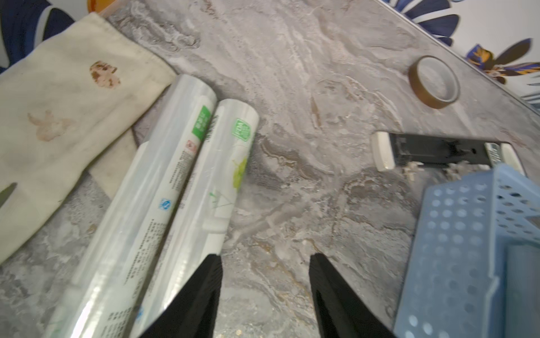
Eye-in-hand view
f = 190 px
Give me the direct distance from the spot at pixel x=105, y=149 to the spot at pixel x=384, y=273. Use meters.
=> 0.340 meters
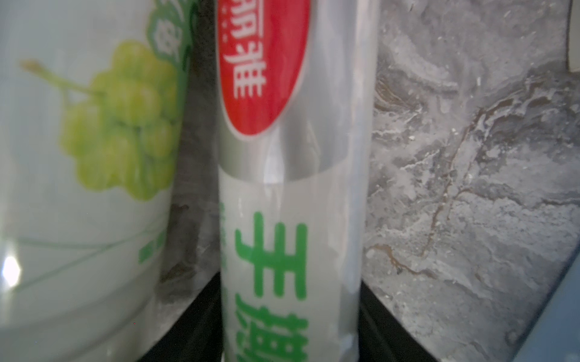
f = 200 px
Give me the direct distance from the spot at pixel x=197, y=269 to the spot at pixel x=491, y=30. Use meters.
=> 0.180 meters
